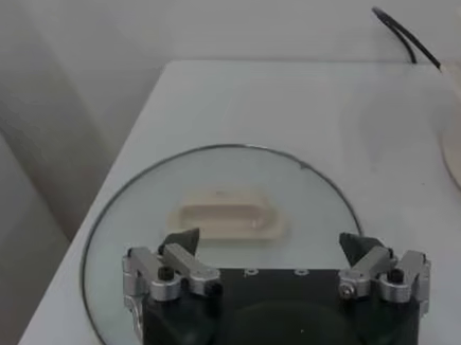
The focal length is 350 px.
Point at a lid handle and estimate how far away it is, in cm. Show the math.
Position in the image: (229, 217)
Edge pixels: (169, 215), (284, 215)
Size in pixels = 284 - 169 = 115 px
True size ≈ 11.1 cm
Depth = focal length × true size / size in pixels = 350 × 11.1 / 115 = 33.8 cm
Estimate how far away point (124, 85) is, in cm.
68.4
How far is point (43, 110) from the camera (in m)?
0.735
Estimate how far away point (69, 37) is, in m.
0.627
